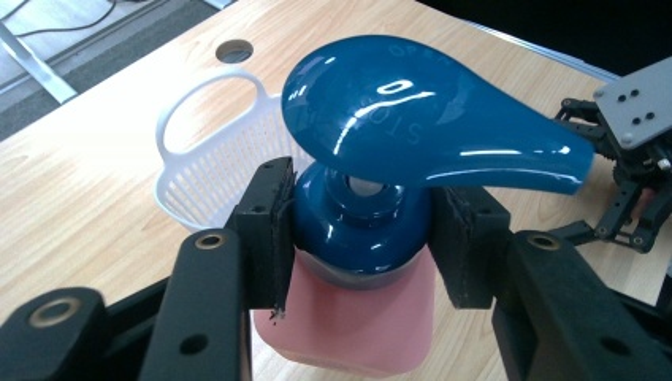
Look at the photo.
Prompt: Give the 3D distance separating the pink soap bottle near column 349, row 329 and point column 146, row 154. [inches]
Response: 13.5 inches

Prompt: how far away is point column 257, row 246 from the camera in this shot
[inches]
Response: 3.2 inches

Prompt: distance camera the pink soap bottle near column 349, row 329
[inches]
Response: 4.1 inches

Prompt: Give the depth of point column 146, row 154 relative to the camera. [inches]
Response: 14.4 inches

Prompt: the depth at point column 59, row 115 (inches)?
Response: 15.6 inches

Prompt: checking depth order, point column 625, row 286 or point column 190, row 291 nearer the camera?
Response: Point column 190, row 291

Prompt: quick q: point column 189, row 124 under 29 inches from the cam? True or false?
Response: True

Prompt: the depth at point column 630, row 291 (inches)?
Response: 11.5 inches

